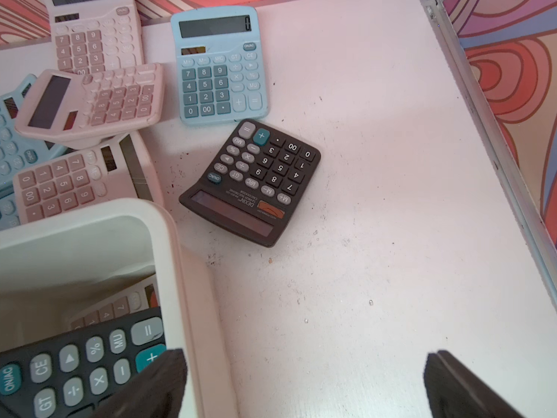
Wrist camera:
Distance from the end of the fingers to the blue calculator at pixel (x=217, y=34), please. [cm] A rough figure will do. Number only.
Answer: 41
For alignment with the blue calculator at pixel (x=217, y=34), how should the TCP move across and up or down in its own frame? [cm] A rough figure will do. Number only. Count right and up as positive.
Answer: -13, 15
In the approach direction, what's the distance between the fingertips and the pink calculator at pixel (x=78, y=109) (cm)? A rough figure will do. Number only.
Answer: 26
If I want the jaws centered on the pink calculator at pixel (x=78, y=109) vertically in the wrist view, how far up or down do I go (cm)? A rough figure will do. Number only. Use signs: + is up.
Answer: 7
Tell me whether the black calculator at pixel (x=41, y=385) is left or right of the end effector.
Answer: left
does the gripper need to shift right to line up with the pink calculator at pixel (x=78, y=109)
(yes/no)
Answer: No
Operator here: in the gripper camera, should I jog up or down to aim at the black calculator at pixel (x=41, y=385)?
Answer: down
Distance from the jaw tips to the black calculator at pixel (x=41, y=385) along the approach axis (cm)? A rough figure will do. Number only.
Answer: 6
